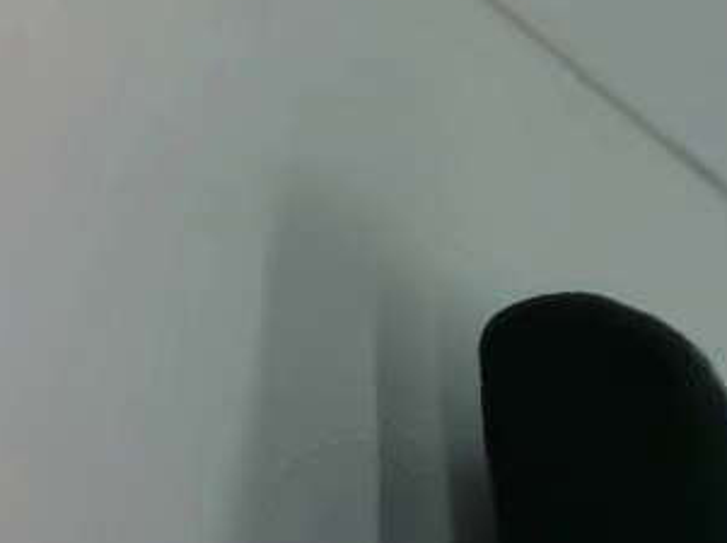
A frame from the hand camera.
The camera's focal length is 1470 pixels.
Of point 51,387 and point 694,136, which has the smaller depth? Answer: point 51,387
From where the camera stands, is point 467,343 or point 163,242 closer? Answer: point 163,242
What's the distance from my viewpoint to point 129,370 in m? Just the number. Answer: 0.197
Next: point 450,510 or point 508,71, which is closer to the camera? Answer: point 450,510
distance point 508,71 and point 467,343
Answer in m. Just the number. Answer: 0.076
